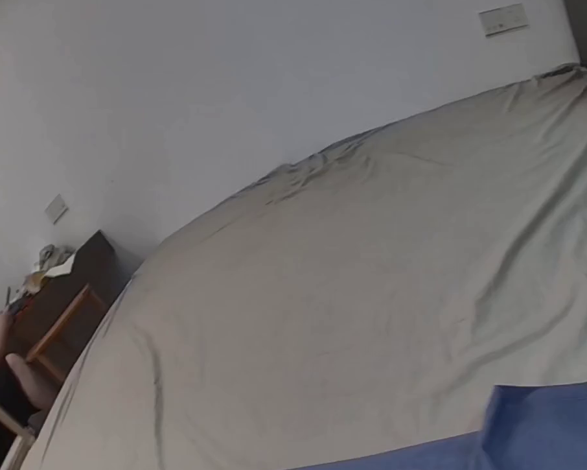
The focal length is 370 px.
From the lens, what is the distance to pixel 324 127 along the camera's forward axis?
4.625 ft

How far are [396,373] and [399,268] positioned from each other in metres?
0.189

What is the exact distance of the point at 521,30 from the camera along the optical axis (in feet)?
3.508

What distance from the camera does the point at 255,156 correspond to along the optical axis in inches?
59.51

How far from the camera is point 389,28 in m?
1.193

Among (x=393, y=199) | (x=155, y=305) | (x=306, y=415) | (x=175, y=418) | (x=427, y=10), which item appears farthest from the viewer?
(x=427, y=10)

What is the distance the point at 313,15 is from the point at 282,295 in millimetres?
1081

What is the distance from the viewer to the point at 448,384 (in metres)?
0.300

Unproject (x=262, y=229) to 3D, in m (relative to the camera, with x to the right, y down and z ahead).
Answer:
(-0.082, -0.015, 0.997)

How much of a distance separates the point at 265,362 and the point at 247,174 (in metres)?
1.153

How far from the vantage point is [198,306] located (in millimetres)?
809

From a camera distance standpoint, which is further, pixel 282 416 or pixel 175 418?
pixel 175 418

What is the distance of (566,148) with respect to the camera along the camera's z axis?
0.554m

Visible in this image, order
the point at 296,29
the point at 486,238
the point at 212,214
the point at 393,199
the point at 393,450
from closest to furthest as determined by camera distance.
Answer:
the point at 393,450
the point at 486,238
the point at 393,199
the point at 296,29
the point at 212,214

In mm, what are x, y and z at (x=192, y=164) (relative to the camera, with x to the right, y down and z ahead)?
(-439, -305, 1576)

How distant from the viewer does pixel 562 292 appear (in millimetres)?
307

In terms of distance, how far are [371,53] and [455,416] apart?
128.6cm

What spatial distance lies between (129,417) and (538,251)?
711 mm

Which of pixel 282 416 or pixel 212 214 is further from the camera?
pixel 212 214

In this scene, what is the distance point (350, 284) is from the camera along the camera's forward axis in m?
0.540

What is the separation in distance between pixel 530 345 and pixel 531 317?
0.125 feet

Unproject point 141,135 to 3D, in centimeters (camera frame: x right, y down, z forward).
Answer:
(-67.7, -44.6, 154.5)

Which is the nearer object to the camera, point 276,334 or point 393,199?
point 276,334
